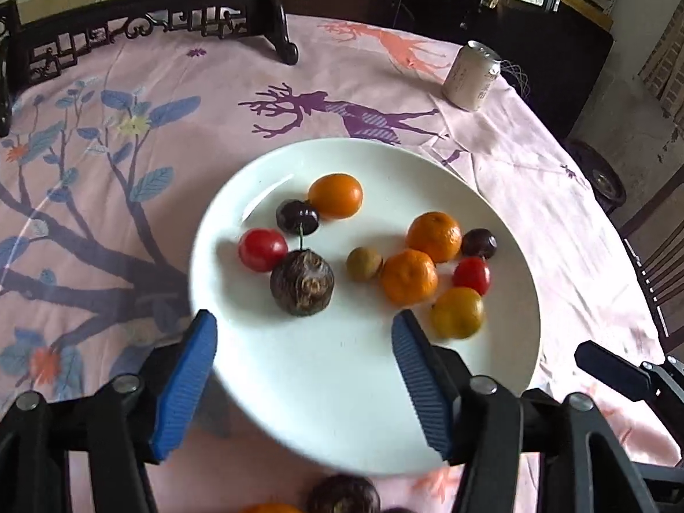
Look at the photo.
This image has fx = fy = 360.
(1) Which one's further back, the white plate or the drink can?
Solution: the drink can
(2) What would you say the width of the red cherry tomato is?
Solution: 0.031 meters
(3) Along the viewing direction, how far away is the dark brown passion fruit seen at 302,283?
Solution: 0.204 meters
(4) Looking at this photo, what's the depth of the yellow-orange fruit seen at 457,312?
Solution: 0.212 meters
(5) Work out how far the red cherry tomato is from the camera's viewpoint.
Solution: 0.217 meters
